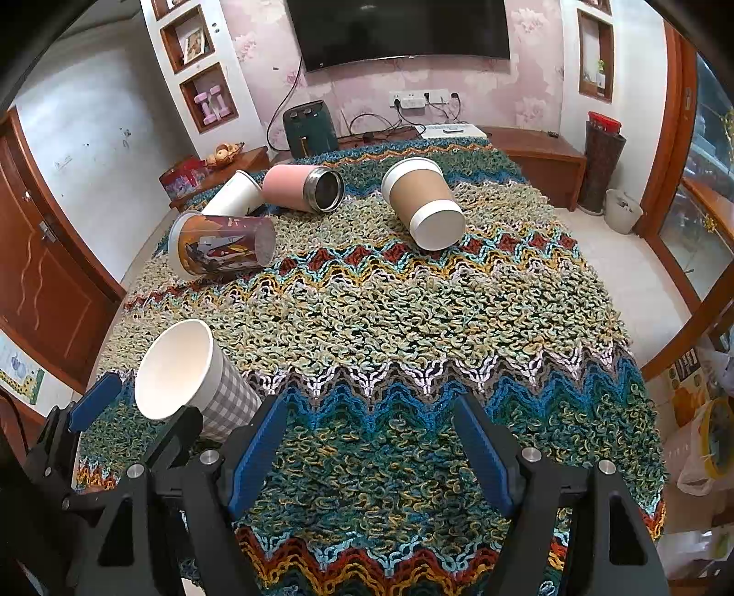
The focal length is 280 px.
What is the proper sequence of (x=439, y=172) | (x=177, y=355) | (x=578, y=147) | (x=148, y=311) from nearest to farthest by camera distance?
(x=177, y=355), (x=439, y=172), (x=148, y=311), (x=578, y=147)

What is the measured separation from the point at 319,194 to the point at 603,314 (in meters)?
0.33

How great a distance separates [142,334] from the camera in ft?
0.95

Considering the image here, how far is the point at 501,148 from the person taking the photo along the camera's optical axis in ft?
3.42

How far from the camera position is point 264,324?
0.828 ft

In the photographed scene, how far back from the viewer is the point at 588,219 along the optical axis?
1203mm

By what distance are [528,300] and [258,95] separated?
1.70 m

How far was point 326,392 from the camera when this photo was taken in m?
0.21

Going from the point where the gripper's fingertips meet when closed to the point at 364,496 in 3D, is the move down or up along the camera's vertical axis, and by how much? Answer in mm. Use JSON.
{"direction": "down", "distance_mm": 76}

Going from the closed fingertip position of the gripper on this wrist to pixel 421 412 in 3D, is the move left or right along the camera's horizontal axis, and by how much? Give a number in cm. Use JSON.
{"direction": "right", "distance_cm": 3.4}

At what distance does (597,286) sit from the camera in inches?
8.39

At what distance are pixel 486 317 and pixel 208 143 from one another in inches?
69.77

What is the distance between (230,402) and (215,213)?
30.2cm

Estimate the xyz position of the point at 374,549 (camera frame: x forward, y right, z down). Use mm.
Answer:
(136, 2, 142)

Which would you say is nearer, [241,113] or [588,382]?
[588,382]

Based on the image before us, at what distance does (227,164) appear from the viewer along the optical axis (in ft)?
3.87

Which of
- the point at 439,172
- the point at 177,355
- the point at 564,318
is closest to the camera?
the point at 177,355

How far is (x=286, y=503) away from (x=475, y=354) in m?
0.17

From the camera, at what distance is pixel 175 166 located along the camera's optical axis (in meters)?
1.04

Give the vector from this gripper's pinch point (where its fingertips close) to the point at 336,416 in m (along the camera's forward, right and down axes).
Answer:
(0.067, -0.026, 0.030)

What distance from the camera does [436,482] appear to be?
0.16 metres

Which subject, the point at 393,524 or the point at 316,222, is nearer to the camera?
the point at 393,524

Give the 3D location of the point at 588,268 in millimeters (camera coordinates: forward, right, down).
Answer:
(226, 225, -57)

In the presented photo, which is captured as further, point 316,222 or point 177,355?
point 316,222

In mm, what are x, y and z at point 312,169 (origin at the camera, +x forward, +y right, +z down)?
(303, -72, -187)

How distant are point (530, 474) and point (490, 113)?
178.6 cm

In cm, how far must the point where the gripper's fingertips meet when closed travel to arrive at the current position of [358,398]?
7.4
